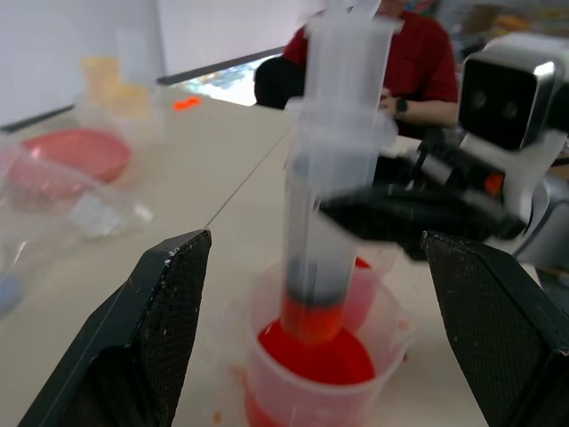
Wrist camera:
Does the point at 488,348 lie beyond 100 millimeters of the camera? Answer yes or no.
no

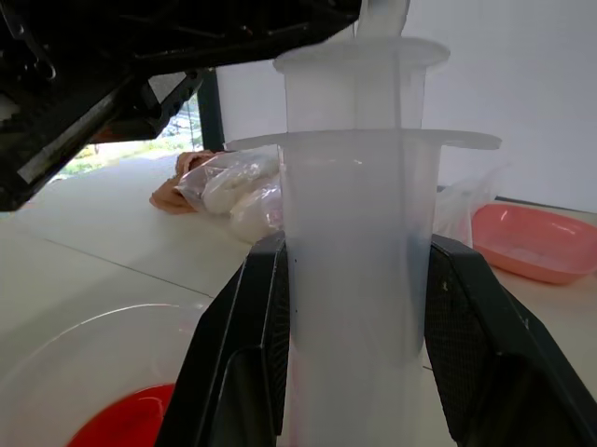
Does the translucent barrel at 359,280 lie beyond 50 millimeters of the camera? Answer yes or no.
yes

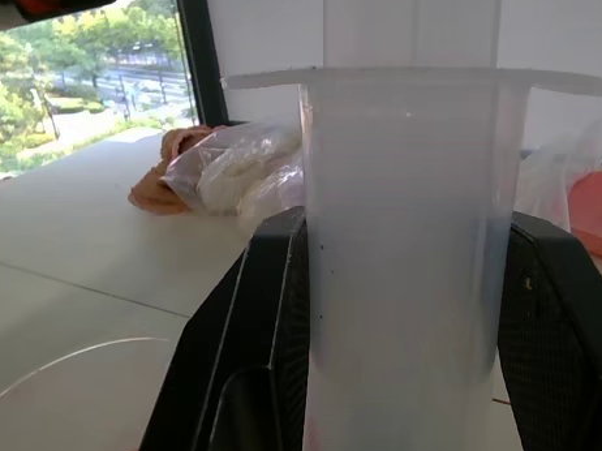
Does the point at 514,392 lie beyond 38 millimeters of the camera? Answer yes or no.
yes

